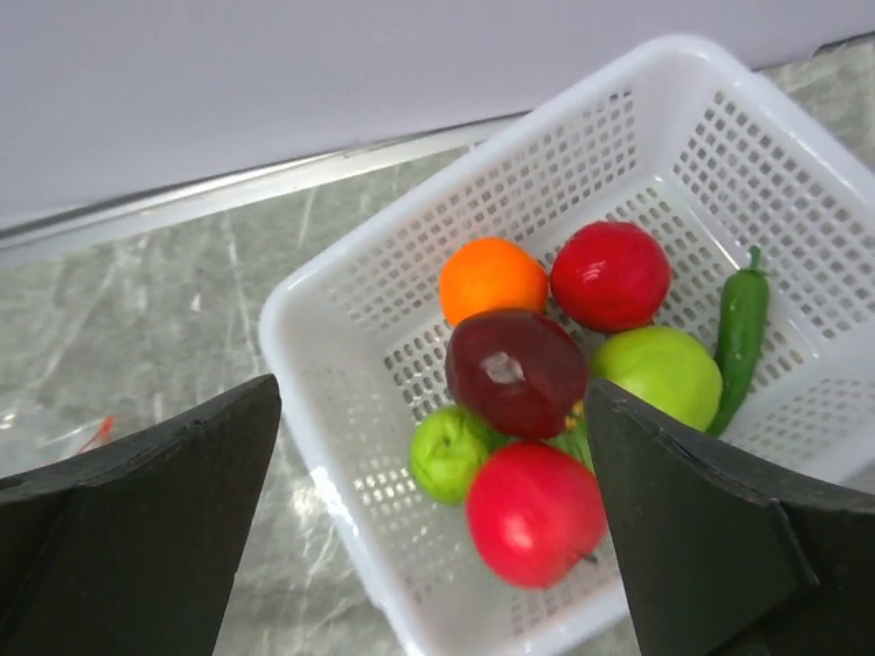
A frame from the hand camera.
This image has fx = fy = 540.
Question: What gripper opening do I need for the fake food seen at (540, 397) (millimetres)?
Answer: Around 81 mm across.

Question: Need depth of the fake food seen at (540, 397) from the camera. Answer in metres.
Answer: Its depth is about 0.287 m.

